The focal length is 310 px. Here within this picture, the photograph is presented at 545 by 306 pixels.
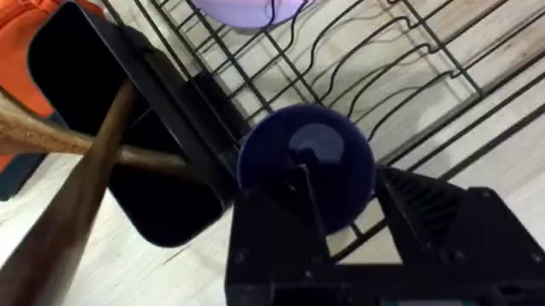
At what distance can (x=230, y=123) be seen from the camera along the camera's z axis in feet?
0.862

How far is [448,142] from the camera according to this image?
0.763 feet

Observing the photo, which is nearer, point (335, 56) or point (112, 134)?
point (112, 134)

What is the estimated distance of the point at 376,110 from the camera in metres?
0.286

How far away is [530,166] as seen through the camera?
273mm

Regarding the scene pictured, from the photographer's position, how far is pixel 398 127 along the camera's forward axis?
284mm

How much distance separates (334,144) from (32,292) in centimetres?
17.9

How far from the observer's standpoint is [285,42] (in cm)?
29.3

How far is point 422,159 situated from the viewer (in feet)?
0.902

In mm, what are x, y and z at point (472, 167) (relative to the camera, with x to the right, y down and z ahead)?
(181, 11, 278)

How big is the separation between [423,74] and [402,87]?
0.022 m

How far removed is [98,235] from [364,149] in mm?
281

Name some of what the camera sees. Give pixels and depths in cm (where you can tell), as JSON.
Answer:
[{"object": "black utensil holder", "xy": [137, 195], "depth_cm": 19.2}, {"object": "black rack", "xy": [400, 59], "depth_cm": 28.7}, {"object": "purple plate", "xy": [248, 11]}, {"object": "dark navy cup", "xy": [306, 161]}]

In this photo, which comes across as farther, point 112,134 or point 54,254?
point 112,134

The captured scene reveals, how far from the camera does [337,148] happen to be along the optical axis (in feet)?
0.721

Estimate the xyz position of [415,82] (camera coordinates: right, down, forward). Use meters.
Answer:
(0.132, -0.067, 0.281)

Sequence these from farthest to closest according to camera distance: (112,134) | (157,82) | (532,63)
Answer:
1. (532,63)
2. (157,82)
3. (112,134)

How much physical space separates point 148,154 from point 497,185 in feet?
0.959
